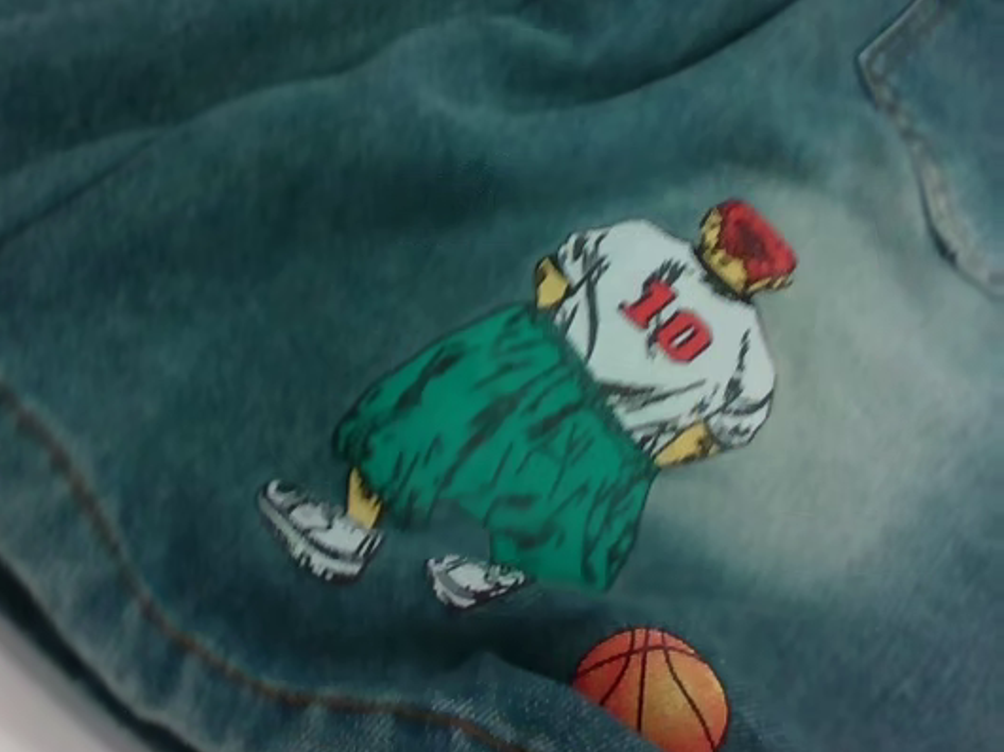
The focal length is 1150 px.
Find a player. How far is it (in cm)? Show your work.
Location: (539, 418)
Edge pixels: (480, 321), (636, 528)
Size in pixels = sqrt((636 - 480)^2 + (528 - 321)^2) = 259 px
Actual size ≈ 5.2 cm
Depth = focal length * actual size / size in pixels = 1150 * 5.2 / 259 = 23.1 cm
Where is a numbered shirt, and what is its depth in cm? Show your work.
Location: (674, 348)
Edge pixels: (600, 229), (737, 444)
Size in pixels = sqrt((737 - 600)^2 + (444 - 229)^2) = 255 px
Actual size ≈ 5.6 cm
Depth = focal length * actual size / size in pixels = 1150 * 5.6 / 255 = 25.3 cm
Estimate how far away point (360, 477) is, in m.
0.21
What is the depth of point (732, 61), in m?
0.28
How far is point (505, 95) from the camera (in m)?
0.25
